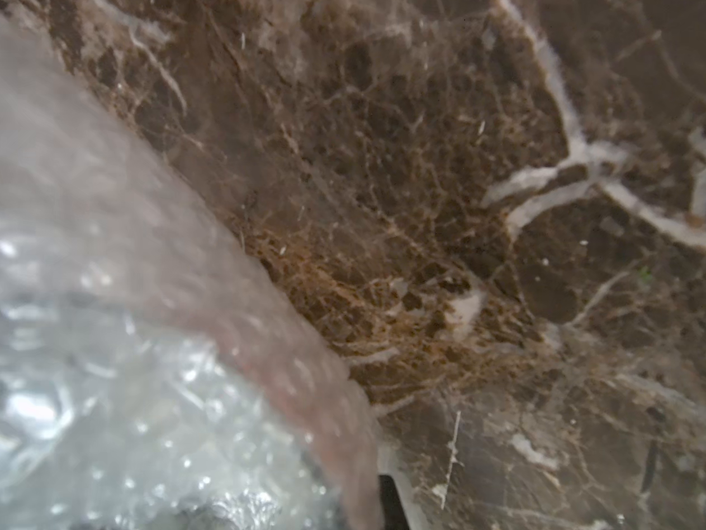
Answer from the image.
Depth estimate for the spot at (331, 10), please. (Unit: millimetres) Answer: 103 mm
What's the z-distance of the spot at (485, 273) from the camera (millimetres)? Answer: 106 mm
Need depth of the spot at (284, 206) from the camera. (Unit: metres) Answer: 0.115 m
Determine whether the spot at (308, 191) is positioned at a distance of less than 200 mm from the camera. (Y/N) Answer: Y
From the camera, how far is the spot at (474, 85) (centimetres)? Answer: 9.9 cm
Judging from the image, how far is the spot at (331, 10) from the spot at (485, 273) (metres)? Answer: 0.078 m
